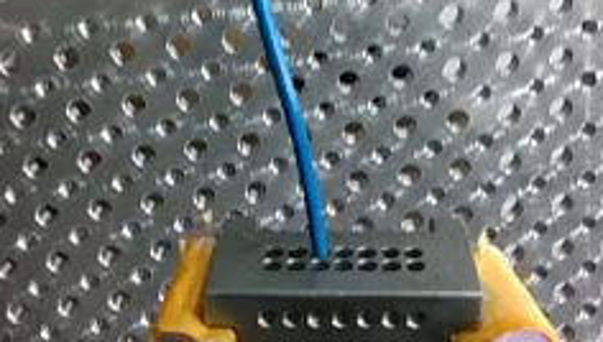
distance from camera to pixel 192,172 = 11.6 in
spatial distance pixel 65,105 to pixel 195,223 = 2.6 in
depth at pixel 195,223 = 11.9 in
